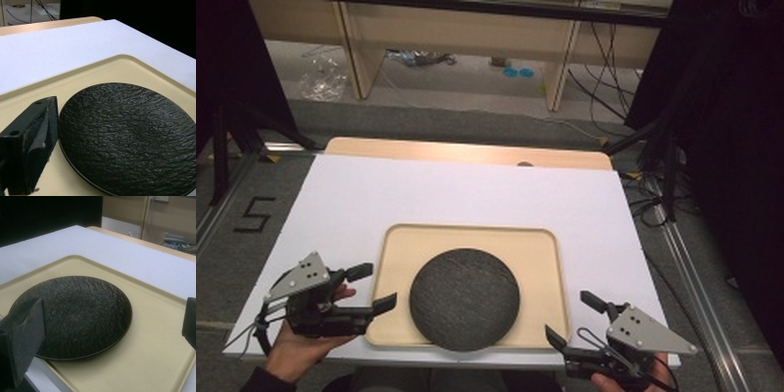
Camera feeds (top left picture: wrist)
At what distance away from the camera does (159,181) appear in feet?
0.75

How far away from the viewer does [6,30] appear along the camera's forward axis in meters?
0.57

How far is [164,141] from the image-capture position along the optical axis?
28.4 centimetres

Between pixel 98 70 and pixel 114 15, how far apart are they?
1.03 metres

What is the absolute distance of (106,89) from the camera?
342mm

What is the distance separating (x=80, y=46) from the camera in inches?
20.22

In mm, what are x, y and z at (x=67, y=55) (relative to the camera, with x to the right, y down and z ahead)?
(-70, -99, 466)

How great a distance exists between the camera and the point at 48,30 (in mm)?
552

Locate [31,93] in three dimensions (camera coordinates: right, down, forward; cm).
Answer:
(-10.9, -0.7, 33.9)

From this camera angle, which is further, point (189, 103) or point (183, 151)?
point (189, 103)

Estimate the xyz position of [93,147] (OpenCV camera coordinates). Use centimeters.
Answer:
(-0.5, 6.3, 25.8)

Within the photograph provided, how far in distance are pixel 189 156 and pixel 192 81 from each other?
0.26m

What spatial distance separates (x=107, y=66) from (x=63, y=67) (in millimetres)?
98

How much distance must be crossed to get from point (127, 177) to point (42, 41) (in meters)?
0.39

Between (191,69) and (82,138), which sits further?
(191,69)

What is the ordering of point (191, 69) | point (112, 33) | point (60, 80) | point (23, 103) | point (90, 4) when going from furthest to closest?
point (90, 4)
point (112, 33)
point (191, 69)
point (60, 80)
point (23, 103)

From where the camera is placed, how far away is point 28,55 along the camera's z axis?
43.6 centimetres

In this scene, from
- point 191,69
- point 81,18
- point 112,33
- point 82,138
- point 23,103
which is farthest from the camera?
point 81,18

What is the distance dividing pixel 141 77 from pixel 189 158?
221 mm

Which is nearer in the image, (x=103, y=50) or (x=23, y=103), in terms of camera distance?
(x=23, y=103)

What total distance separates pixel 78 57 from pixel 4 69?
6.22 inches

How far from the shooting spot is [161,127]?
305mm

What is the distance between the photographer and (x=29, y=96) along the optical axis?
13.12 inches
